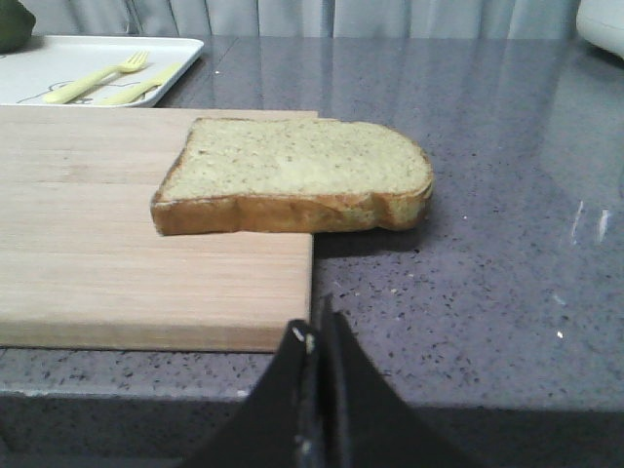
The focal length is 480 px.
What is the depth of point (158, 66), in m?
0.544
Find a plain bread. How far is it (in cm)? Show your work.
Pixel: (293, 175)
Opposite edges: (166, 176), (432, 172)
Apparent span = sqrt((432 - 166)^2 + (176 - 172)^2) = 266 px
Real span ≈ 14.0 cm
Distance = focal length * real span / apparent span = 480 * 14.0 / 266 = 25.3 cm
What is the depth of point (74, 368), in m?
0.184
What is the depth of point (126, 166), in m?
0.297
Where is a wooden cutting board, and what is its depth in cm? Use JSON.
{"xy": [118, 245], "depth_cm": 22.5}
